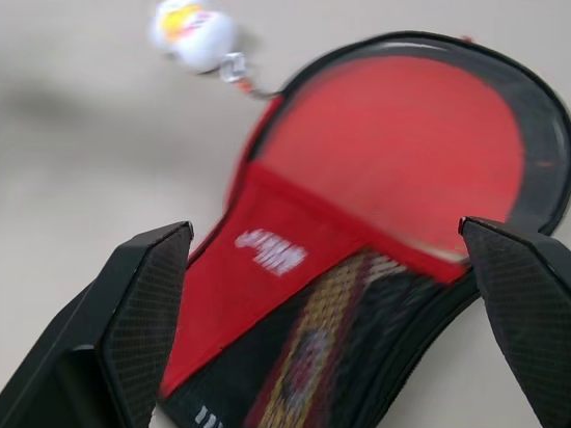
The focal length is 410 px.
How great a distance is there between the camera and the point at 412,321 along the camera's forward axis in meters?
0.186

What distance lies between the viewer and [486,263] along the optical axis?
9.4cm

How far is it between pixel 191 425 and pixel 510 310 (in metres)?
0.142

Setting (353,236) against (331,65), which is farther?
(331,65)

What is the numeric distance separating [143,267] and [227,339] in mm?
126

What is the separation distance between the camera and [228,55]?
0.329 metres

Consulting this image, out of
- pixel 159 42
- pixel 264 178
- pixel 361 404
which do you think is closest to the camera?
pixel 361 404

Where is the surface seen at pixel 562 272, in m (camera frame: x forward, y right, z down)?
(0.071, 0.048, 0.010)

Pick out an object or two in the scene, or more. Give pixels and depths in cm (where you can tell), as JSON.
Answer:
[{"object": "red blade", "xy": [413, 149]}, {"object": "striped handle", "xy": [315, 355], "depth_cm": 18.2}]

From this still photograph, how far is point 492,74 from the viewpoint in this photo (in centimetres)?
26.7

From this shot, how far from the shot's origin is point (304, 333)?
0.616 feet

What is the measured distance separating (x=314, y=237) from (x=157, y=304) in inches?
5.47

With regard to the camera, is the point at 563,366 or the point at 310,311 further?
the point at 310,311

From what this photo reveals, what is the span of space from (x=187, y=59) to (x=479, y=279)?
0.948 feet

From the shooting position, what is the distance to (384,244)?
207 mm

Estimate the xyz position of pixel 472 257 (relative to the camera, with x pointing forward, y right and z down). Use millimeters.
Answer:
(101, 46, 11)

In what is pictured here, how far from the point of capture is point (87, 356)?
0.058 meters

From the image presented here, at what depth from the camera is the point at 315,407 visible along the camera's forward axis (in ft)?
0.563
